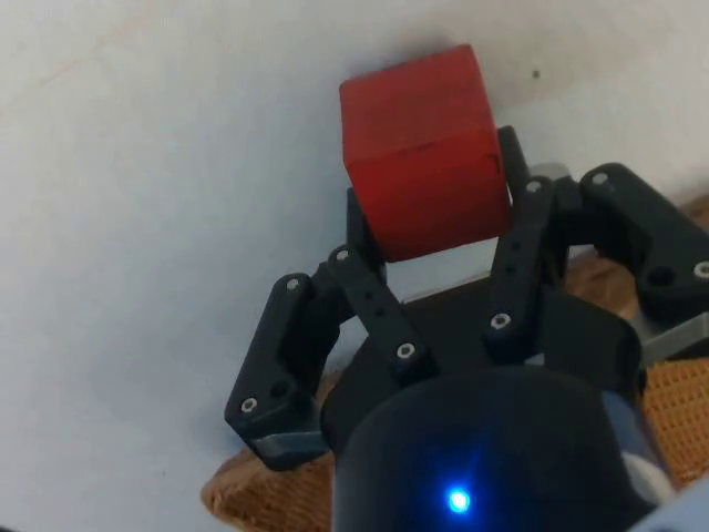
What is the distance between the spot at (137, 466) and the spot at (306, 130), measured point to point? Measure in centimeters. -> A string stretched from the spot at (137, 466) to the spot at (306, 130) would measure 33.1 cm.
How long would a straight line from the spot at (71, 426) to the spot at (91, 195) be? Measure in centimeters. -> The spot at (71, 426) and the spot at (91, 195) sit about 21.5 cm from each other.
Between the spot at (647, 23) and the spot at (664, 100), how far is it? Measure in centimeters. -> The actual distance between the spot at (664, 100) and the spot at (647, 23) is close to 3.8 cm.
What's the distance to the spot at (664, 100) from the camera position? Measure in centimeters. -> As far as I can tell, the spot at (664, 100) is 27.7 cm from the camera.
